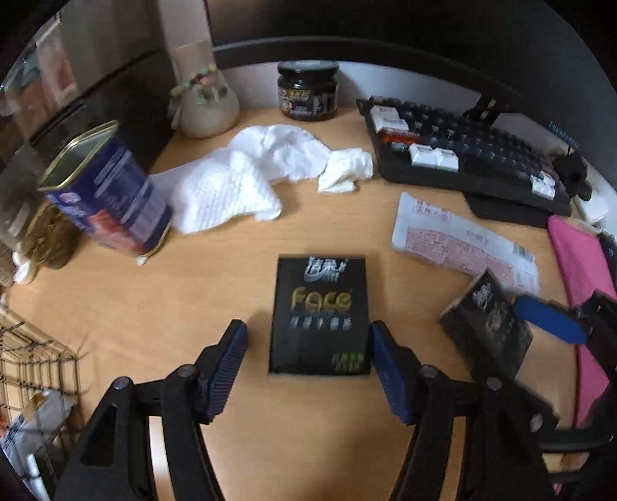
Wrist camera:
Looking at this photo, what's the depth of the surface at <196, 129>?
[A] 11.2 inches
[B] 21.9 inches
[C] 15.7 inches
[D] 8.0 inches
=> D
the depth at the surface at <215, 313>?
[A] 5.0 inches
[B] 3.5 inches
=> A
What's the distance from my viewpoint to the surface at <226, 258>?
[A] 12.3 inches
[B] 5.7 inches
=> B
